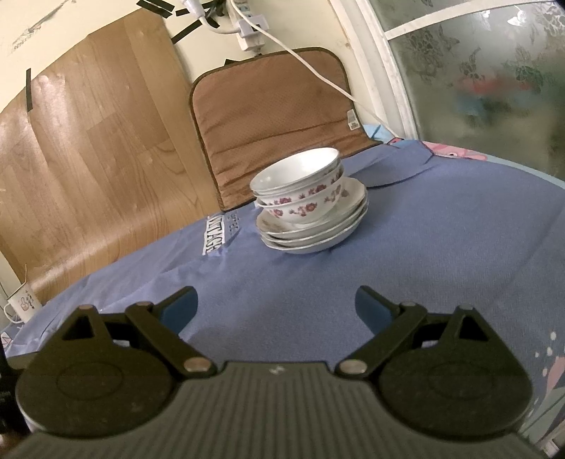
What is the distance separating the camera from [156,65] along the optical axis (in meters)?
0.47

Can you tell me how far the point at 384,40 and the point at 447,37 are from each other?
0.19m

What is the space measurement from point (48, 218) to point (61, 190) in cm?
9.6

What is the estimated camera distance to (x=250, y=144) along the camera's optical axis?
574 mm

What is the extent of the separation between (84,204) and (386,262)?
26.34 inches

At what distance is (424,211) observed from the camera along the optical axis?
0.23 meters

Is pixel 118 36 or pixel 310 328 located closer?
pixel 310 328

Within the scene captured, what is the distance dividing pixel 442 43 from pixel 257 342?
59.2cm

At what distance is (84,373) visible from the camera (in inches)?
1.71

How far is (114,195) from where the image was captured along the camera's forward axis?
553 mm

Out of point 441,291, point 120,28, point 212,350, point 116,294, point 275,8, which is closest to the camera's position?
point 441,291

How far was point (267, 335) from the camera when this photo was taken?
0.18 metres

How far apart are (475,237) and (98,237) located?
73.7 cm

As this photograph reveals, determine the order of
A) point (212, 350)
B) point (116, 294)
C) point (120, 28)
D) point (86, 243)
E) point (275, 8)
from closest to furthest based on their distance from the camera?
point (212, 350) < point (116, 294) < point (120, 28) < point (275, 8) < point (86, 243)

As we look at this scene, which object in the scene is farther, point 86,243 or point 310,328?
point 86,243

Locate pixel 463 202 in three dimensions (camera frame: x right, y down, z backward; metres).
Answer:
(0.192, -0.024, -0.217)

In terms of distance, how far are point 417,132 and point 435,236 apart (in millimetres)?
522

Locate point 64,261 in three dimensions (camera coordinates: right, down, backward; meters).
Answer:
(-0.590, 0.098, -0.561)

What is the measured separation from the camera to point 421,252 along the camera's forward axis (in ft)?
0.63

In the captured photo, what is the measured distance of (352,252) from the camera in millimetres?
229

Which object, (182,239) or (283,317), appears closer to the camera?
(283,317)

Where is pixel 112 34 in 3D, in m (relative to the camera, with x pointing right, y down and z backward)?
(-0.388, -0.458, -0.412)

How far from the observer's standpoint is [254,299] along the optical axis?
0.23 m
